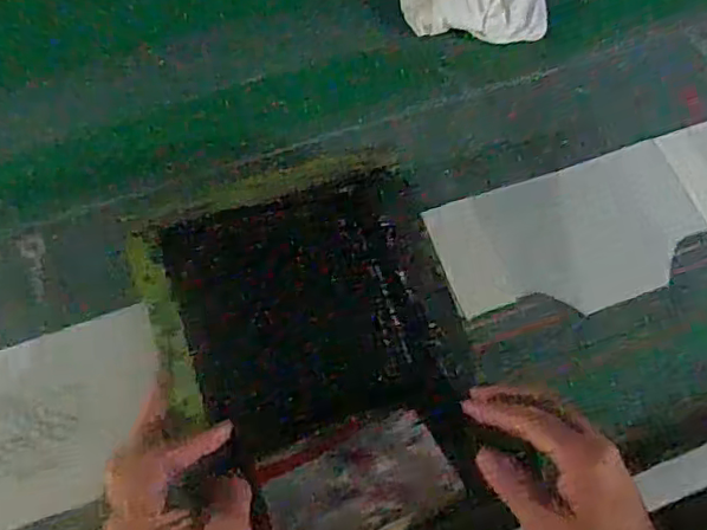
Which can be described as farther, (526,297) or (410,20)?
(410,20)

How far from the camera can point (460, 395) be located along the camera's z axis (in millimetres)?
507

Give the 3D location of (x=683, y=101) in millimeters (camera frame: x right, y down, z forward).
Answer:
(368, -183, 743)

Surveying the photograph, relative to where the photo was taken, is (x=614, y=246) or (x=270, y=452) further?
(x=614, y=246)

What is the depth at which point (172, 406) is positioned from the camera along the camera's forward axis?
48.3 centimetres

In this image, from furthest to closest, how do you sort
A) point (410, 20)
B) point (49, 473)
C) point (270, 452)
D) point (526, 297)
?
point (410, 20)
point (526, 297)
point (49, 473)
point (270, 452)

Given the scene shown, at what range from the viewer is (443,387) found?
511 millimetres

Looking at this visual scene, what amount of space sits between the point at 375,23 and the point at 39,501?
534 mm

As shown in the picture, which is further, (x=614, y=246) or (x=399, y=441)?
(x=614, y=246)

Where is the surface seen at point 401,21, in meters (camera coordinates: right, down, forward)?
(0.050, -0.255, 0.693)

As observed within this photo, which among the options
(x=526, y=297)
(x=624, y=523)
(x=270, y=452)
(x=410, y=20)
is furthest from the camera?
(x=410, y=20)

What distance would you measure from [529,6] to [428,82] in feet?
0.44

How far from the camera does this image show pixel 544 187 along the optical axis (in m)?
0.64

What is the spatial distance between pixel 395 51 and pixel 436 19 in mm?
52

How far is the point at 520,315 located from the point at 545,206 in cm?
11.1

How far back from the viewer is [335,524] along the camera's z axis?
18.54 inches

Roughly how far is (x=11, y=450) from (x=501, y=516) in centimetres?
36.8

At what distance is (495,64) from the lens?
2.268 ft

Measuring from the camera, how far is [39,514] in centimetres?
53.4

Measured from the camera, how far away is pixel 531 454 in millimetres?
448

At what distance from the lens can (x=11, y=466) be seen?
0.54 meters

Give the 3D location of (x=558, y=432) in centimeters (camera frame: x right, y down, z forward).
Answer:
(13.3, 10.7, 45.2)

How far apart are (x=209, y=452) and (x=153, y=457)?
3.7 cm
